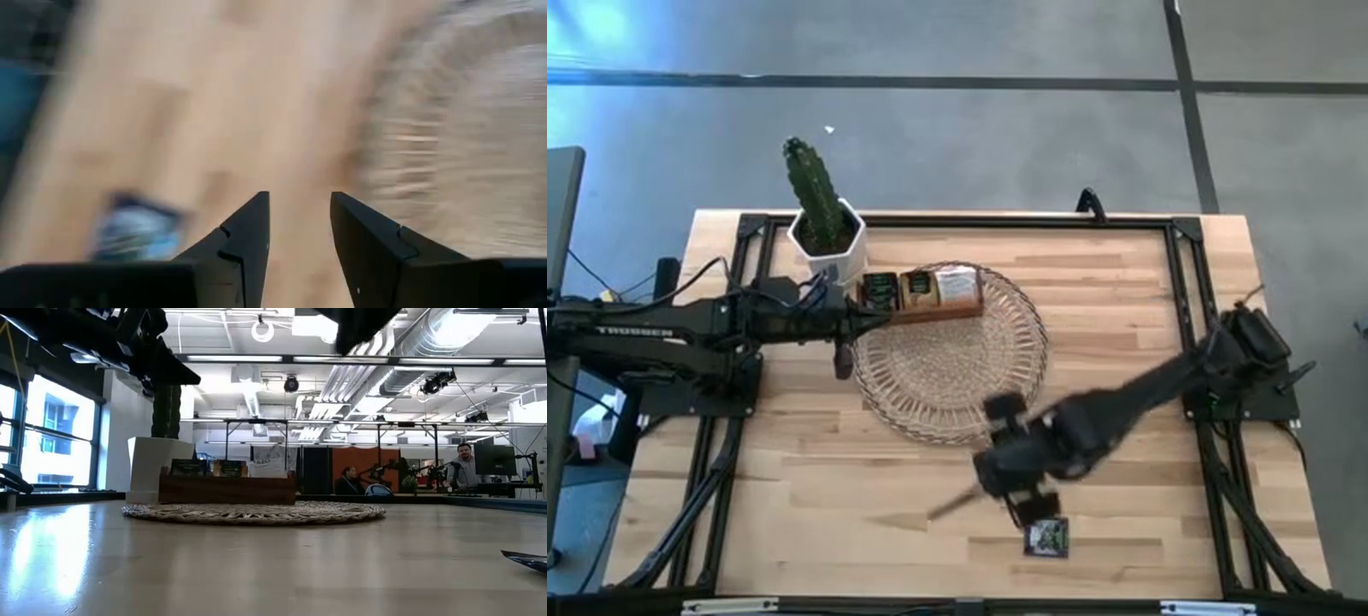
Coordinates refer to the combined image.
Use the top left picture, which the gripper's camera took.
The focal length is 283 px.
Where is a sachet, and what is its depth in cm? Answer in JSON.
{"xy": [137, 231], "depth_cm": 22.7}
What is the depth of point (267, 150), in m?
0.24
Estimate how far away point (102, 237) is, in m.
0.22
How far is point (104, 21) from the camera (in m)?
0.23
